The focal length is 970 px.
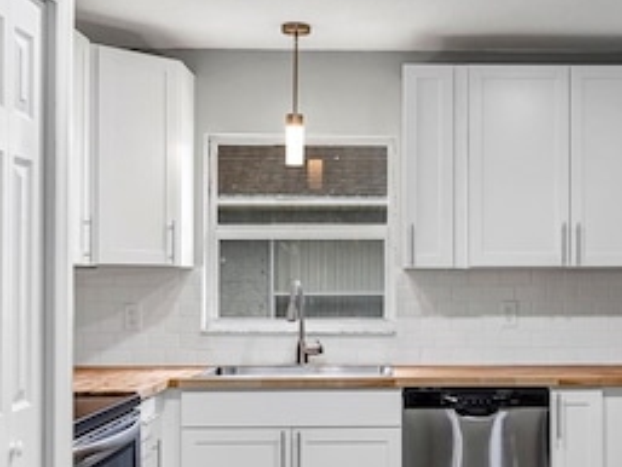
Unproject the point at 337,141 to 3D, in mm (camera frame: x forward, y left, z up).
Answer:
(4666, -136, 438)

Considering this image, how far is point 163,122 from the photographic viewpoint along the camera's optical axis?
432cm

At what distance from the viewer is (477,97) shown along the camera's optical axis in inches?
169

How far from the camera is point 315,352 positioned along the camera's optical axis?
4.47 metres

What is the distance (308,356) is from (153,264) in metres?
0.82

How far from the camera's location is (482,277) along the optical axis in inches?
179

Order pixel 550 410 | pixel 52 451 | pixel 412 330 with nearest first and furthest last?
pixel 52 451, pixel 550 410, pixel 412 330

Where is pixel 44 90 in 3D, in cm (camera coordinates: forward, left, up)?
(255, 66, 36)

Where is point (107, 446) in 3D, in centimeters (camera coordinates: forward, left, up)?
(311, 63, -67)

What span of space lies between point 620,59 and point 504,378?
1.71 meters

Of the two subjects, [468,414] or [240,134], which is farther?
[240,134]

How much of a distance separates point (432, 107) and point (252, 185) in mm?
966

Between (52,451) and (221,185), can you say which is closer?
(52,451)

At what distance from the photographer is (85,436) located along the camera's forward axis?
2.92 m

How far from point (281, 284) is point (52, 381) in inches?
89.0

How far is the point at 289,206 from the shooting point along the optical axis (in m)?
4.71

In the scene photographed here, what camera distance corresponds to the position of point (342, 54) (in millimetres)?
4646

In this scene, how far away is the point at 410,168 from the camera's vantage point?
170 inches

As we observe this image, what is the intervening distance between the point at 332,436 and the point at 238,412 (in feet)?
1.30

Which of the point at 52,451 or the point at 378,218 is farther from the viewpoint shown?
the point at 378,218

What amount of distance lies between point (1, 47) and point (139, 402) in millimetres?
1583

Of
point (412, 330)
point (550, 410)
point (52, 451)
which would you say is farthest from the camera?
point (412, 330)

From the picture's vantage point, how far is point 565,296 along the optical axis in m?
4.51
